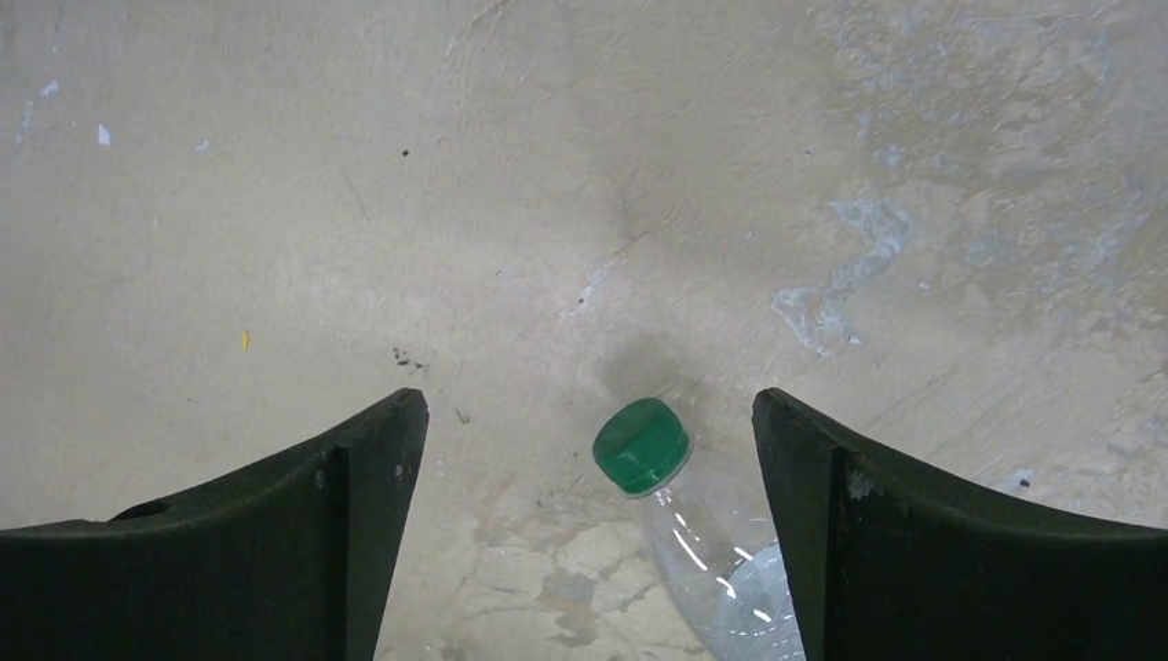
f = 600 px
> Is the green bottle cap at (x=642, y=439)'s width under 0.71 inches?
No
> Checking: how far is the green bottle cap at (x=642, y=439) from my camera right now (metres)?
0.195 metres
